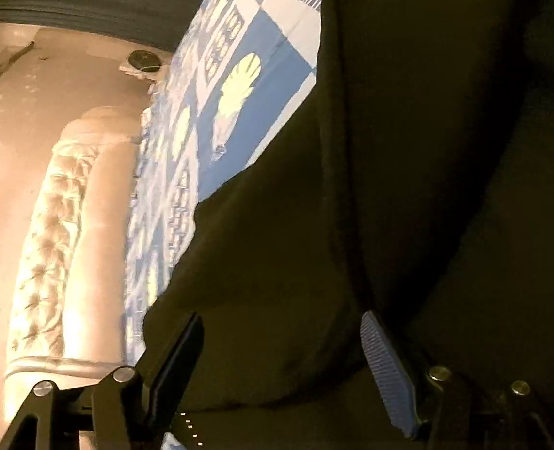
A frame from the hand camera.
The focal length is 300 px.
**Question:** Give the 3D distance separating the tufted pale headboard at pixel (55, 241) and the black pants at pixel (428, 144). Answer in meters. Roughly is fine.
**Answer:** around 1.29 meters

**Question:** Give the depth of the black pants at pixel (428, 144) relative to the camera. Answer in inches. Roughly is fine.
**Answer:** around 4 inches

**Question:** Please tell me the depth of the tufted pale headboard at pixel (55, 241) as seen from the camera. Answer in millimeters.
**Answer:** around 969 millimeters

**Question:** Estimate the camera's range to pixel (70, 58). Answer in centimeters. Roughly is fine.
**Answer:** around 195 centimeters

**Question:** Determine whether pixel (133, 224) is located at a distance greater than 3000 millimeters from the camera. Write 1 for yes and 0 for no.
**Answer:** 0

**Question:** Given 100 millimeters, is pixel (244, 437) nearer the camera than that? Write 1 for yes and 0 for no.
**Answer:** 0

